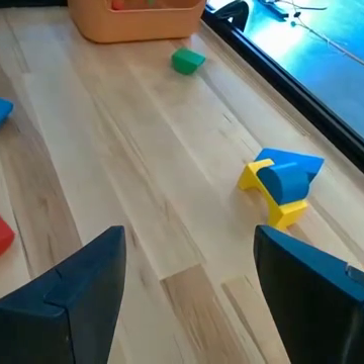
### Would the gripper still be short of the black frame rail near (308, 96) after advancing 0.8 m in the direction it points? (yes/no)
no

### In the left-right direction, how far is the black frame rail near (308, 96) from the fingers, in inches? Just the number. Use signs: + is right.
7.0

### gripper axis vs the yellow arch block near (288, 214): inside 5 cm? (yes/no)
no

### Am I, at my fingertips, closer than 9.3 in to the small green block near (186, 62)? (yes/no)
no

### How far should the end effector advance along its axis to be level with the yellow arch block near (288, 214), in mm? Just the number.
161

